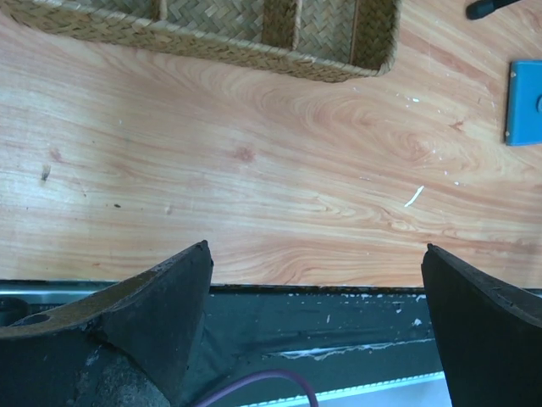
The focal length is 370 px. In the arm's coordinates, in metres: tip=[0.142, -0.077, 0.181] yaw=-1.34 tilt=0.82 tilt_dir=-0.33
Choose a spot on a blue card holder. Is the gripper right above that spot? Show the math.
Blue card holder: pixel (531, 72)
Spot straight below the gripper: (209, 185)
Offset right in the image: about 0.399 m
Offset up in the image: about 0.119 m
Image right, in the arm's axes = (cos(yaw), sin(yaw)) = (cos(-1.34), sin(-1.34)) = (0.229, -0.973)
Image up, in the arm's axes = (-sin(yaw), cos(yaw)) = (0.973, 0.229)
Move = offset right * image right + offset up * image up = 0.399 * (0.229, -0.973) + 0.119 * (0.973, 0.229) = (0.207, -0.361) m
Goal = tip + move = (0.142, -0.077) + (0.207, -0.361) = (0.349, -0.438) m
Length of the move = sqrt(0.207^2 + (-0.361)^2) = 0.416 m
Lined up (within 0.02 m)? 0.416 >= 0.02, so no
